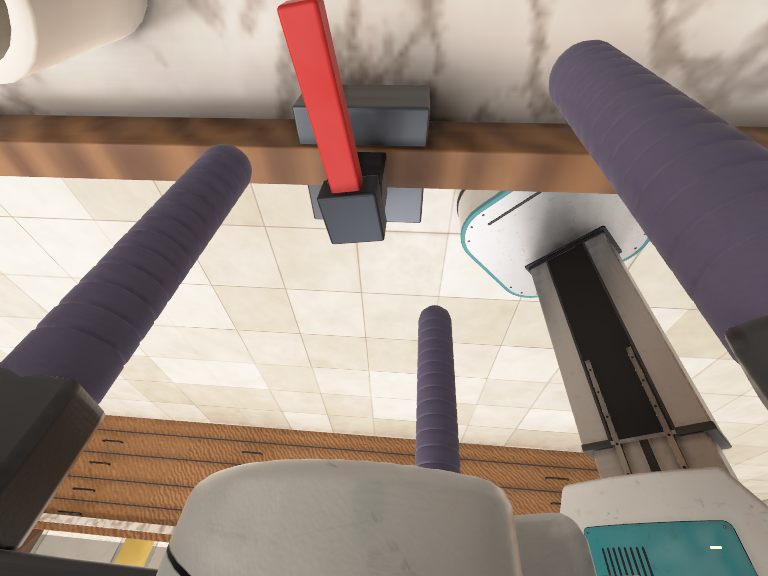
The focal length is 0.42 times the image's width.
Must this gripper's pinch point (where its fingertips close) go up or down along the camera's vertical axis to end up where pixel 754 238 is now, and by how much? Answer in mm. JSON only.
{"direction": "down", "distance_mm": 28}

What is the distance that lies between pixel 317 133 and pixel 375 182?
1.70 inches

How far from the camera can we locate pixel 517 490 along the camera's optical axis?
292.0 centimetres

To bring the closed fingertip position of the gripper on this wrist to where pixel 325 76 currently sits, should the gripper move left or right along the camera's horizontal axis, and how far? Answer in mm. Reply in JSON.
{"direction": "left", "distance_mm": 36}

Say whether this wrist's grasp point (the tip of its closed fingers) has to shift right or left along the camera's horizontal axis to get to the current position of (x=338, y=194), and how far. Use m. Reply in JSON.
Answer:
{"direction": "left", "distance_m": 0.035}

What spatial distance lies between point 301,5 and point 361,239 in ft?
0.39

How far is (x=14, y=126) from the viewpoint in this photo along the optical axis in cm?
27.0

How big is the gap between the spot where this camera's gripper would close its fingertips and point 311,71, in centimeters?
8.0

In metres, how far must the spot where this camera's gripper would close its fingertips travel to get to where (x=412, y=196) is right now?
0.13

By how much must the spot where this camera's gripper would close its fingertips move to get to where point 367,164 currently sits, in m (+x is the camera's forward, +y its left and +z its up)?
(0.087, 0.019, 0.047)

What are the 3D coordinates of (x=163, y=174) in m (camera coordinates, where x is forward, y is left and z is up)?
(0.262, 0.169, 0.087)

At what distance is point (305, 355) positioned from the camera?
2.27 meters

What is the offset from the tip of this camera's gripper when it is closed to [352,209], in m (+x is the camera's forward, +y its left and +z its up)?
(0.068, 0.027, 0.013)

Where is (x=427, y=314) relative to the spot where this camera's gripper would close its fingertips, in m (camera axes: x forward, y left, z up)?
(0.034, -0.013, -0.047)

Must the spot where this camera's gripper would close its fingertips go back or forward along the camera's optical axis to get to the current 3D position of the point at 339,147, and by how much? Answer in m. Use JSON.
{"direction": "forward", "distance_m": 0.045}

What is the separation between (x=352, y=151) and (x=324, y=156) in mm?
16

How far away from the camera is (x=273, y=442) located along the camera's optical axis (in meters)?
3.22

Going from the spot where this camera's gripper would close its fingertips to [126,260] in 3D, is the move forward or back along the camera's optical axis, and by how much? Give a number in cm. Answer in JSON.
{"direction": "back", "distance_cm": 5.9}

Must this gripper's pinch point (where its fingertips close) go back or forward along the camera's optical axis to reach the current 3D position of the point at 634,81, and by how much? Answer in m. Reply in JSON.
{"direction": "back", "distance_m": 0.071}

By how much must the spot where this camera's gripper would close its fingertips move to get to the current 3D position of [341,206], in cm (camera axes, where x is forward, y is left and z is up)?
(6.7, 3.4, 1.5)
